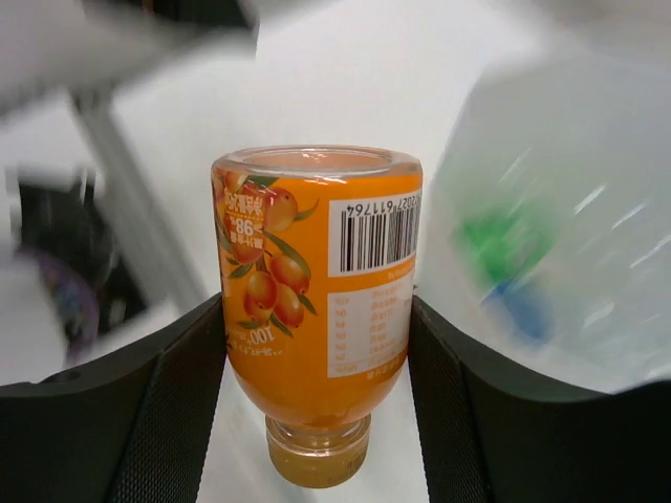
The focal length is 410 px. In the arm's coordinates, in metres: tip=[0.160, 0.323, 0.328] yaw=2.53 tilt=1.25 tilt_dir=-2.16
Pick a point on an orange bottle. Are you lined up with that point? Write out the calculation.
Orange bottle: pixel (318, 222)
Spot straight below the gripper: (318, 303)
Gap right in the image ~ 0.005 m
Gap up in the image ~ 0.006 m
Image right, in the arm's axes = (cos(yaw), sin(yaw)) = (cos(2.53), sin(2.53)) = (-0.819, 0.574)
Image up, in the arm's axes = (-sin(yaw), cos(yaw)) = (-0.574, -0.819)
Move = gap right * image right + gap up * image up = 0.005 * (-0.819, 0.574) + 0.006 * (-0.574, -0.819) = (-0.008, -0.002) m
New position = tip + move = (0.160, 0.323) + (-0.008, -0.002) = (0.152, 0.321) m
Distance to move = sqrt((-0.008)**2 + (-0.002)**2) = 0.008 m
Lined up (within 0.02 m)? 0.008 < 0.02, so yes
